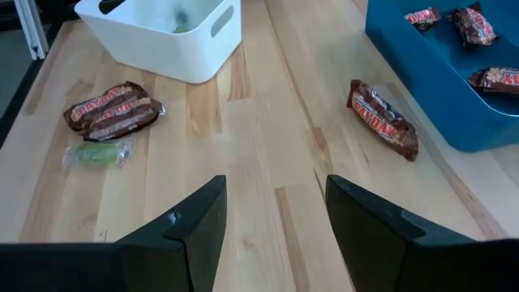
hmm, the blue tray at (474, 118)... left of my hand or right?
I'd say right.
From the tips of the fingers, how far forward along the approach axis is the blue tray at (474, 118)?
About 129 mm.
